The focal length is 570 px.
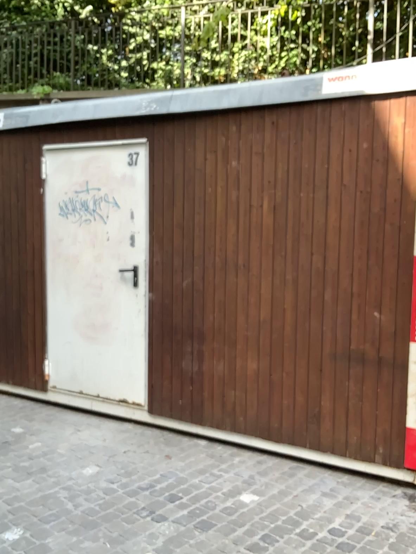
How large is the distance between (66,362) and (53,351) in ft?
0.57

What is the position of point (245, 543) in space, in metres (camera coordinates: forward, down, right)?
(2.71, 1.29, 0.18)

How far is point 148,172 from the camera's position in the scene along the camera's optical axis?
13.6ft

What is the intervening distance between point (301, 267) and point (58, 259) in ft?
7.05

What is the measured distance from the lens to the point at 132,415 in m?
4.40

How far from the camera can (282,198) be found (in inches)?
143

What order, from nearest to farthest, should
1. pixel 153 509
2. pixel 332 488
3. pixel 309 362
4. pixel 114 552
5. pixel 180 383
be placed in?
1. pixel 114 552
2. pixel 153 509
3. pixel 332 488
4. pixel 309 362
5. pixel 180 383

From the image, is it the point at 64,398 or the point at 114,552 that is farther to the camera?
the point at 64,398

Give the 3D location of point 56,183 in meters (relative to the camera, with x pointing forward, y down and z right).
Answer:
(4.69, -0.77, -1.25)

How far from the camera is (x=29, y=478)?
3.39 m

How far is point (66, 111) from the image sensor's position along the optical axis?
14.5 feet

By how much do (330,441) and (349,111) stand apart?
6.73 feet

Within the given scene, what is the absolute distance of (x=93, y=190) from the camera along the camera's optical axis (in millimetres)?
4460

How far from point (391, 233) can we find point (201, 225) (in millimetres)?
1309

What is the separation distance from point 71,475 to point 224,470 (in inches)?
37.0

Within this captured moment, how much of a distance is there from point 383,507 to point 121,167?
2.91 m

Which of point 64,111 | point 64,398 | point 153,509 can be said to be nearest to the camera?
point 153,509

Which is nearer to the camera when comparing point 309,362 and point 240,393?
point 309,362

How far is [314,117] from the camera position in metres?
3.49

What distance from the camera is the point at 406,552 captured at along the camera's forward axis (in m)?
2.64

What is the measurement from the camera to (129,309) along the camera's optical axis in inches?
171

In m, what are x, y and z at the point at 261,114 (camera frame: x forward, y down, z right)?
(3.67, -1.05, 0.35)

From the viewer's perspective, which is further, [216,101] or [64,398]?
[64,398]
